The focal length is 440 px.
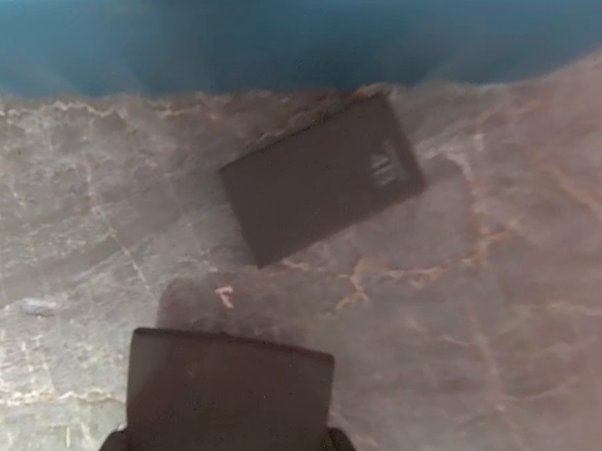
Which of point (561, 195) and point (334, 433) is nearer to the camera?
point (334, 433)

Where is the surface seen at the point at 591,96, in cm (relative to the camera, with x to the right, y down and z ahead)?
(7.2, -3.1, 12.5)

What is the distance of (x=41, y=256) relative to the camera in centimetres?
10.5

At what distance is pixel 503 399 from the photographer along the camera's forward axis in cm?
11.6

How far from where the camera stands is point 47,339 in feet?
0.341

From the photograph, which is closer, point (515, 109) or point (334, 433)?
point (334, 433)

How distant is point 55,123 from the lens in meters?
0.108

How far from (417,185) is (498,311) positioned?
36 mm

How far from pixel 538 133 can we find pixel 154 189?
99 mm

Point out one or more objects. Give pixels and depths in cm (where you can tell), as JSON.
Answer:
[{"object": "storage box", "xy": [220, 22]}, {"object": "dark eraser", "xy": [230, 395], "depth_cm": 9.3}]

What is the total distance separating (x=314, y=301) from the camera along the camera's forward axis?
0.112 metres

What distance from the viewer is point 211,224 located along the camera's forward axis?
11.1cm

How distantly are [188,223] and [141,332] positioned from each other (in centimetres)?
2.9

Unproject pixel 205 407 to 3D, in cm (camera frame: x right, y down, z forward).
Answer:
(-2.1, 3.6, 9.3)

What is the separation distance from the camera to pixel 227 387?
9.3 cm

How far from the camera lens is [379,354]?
4.46 inches

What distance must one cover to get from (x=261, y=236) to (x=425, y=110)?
0.176 ft
